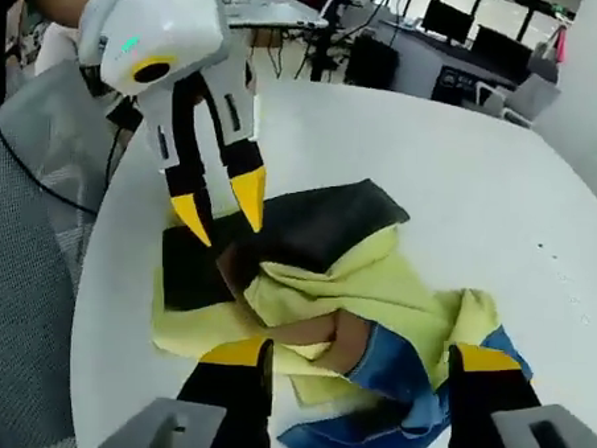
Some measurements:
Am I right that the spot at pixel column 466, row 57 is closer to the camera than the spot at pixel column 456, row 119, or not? No
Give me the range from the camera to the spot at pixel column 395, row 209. 0.257 m
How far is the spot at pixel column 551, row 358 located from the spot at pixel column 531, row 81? 2.227 m
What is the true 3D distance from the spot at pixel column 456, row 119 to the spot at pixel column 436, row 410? 0.654 m
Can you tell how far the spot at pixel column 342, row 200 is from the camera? 0.253 m
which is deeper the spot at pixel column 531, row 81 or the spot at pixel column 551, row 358 The spot at pixel column 531, row 81
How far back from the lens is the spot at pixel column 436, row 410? 0.109 m
